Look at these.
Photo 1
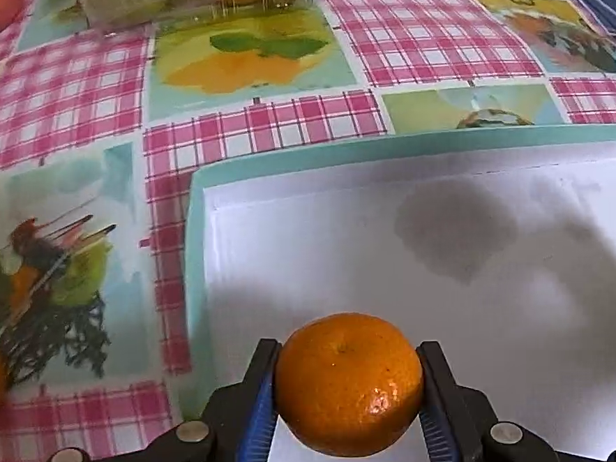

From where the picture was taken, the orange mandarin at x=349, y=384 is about 9.4 centimeters away.
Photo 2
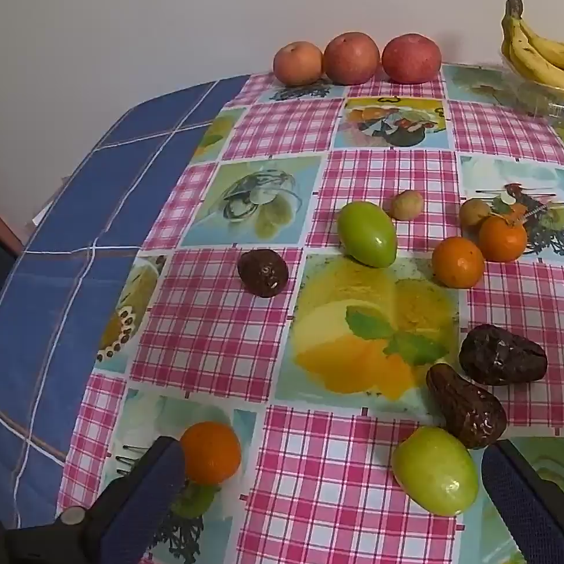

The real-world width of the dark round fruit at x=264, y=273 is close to 3.6 centimeters.
